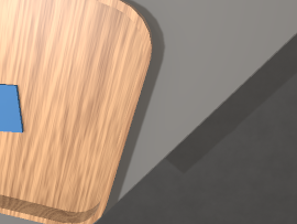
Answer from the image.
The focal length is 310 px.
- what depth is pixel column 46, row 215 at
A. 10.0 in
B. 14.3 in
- B
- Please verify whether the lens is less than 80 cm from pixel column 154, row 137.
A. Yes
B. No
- A
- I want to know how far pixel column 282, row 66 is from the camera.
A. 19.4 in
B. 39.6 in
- B
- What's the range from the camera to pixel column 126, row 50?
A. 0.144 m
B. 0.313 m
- B
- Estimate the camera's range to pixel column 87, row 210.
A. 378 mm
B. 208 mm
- A
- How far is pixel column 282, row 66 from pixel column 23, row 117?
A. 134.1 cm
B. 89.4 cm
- B
